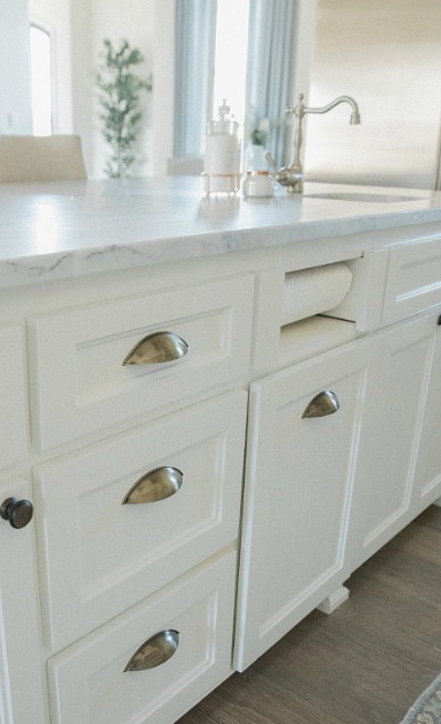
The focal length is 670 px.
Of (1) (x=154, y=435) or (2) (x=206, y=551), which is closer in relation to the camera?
(1) (x=154, y=435)

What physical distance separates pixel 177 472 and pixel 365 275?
22.3 inches

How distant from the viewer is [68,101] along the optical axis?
6350 mm

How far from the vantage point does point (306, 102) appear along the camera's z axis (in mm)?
3983

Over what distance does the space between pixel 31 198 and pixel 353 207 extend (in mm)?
654

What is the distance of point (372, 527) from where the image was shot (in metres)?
1.55

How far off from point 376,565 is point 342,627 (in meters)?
0.30

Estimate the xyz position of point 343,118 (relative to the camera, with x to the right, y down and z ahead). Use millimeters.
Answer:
(567, -1126, 3248)

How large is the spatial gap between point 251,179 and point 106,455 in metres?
0.96

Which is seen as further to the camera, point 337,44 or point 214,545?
point 337,44

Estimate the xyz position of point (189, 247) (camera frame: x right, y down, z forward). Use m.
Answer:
(-0.04, -0.14, 0.84)

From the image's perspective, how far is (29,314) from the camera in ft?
2.26

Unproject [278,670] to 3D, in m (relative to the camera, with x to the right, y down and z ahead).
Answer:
(0.12, 0.63, 1.33)

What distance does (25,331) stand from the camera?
69 cm

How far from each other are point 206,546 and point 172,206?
2.04 feet

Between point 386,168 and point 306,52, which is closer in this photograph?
point 386,168

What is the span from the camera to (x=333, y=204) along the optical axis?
1462 millimetres

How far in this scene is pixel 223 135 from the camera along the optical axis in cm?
147

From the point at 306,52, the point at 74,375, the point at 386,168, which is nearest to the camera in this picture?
the point at 74,375

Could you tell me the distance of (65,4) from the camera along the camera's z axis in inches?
239

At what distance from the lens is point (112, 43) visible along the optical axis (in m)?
6.00

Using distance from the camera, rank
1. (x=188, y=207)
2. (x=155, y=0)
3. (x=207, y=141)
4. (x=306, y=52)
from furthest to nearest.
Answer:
(x=155, y=0) → (x=306, y=52) → (x=207, y=141) → (x=188, y=207)

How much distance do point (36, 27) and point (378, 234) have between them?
6.23 m
